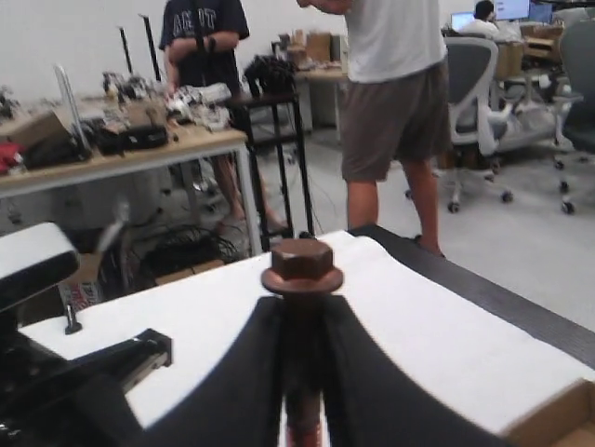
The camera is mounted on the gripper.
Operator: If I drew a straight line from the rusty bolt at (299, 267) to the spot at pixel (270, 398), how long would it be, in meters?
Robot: 0.032 m
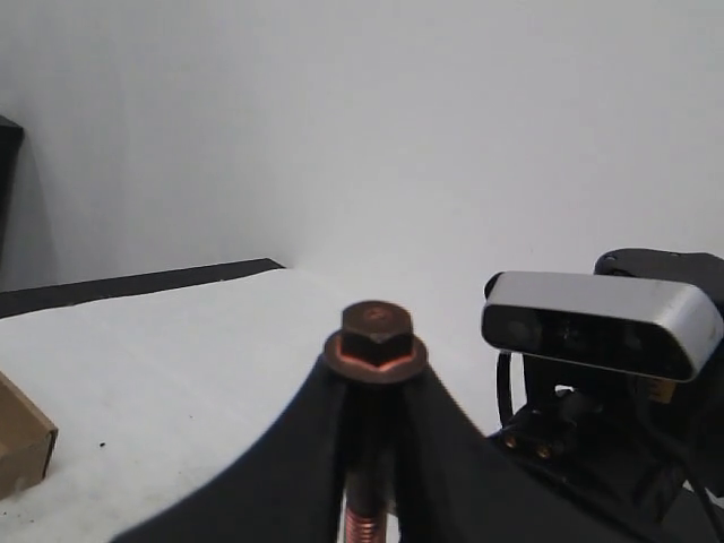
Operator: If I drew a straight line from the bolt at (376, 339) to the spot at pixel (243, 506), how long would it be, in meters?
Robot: 0.045 m
